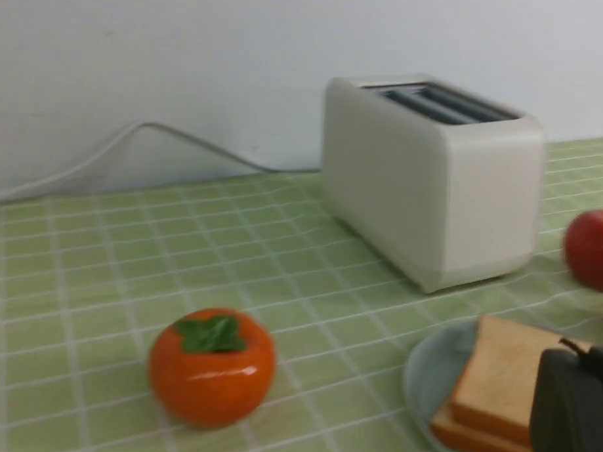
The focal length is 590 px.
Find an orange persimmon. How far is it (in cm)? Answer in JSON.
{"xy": [214, 355], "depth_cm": 35.8}
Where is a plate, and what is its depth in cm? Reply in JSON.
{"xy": [436, 363], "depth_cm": 44.7}
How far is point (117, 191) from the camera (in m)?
0.732
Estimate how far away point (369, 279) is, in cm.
56.8
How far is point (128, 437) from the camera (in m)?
0.363
